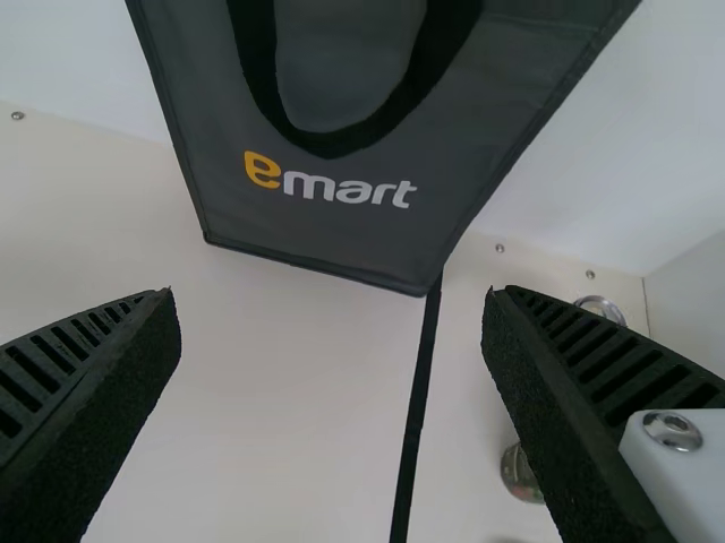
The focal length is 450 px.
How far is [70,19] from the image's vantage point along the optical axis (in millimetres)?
478

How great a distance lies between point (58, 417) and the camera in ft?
0.229

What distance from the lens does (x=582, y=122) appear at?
1.529ft

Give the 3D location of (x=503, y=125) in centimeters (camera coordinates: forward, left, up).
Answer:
(31.4, -9.9, 10.4)

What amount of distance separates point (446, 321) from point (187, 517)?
0.355 metres

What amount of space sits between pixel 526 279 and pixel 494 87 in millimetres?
387

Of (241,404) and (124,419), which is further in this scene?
(241,404)

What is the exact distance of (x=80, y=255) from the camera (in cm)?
52.5

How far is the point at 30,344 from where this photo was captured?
0.274 feet

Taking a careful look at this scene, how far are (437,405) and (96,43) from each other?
0.567 meters

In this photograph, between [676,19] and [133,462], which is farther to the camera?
[133,462]

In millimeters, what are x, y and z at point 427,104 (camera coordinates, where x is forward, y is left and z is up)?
(298, -43, 112)

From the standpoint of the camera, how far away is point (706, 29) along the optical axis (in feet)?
1.211

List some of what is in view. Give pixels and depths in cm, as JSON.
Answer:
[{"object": "bottle", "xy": [522, 475], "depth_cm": 44.6}]

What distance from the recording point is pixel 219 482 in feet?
1.440

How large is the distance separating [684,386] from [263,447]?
17.76 inches

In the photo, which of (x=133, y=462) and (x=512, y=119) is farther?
(x=133, y=462)

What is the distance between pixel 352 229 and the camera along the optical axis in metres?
0.456
